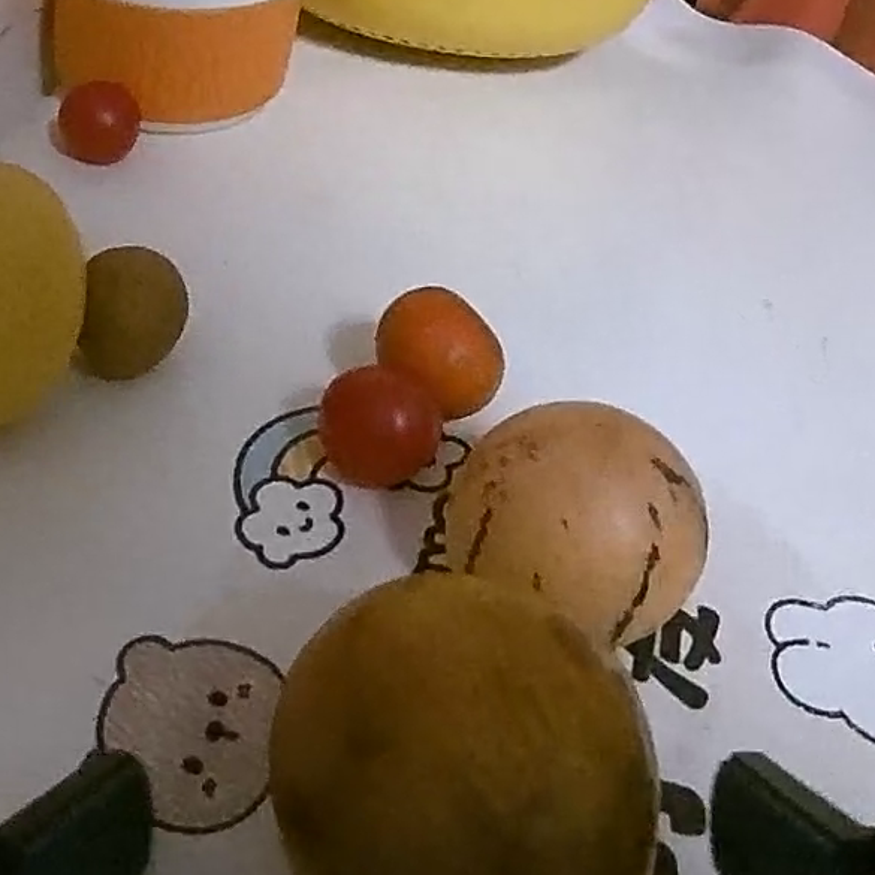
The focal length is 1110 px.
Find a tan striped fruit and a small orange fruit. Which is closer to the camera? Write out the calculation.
Tan striped fruit: at (581, 519), depth ≈ 18.7 cm
Small orange fruit: at (441, 350), depth ≈ 23.0 cm
Depths: 18.7 < 23.0
Answer: tan striped fruit
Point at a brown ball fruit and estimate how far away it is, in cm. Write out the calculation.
Pixel: (132, 313)
Endpoints: (128, 380), (141, 247)
Size in pixels = sqrt((141 - 128)^2 + (380 - 247)^2) = 134 px
Actual size ≈ 2.9 cm
Distance from the camera = focal length * actual size / size in pixels = 1110 * 2.9 / 134 = 24.0 cm
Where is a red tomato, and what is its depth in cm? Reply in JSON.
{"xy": [97, 123], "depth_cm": 29.8}
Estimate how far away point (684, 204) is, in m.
0.358
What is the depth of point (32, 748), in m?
0.170
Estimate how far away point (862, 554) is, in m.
0.246
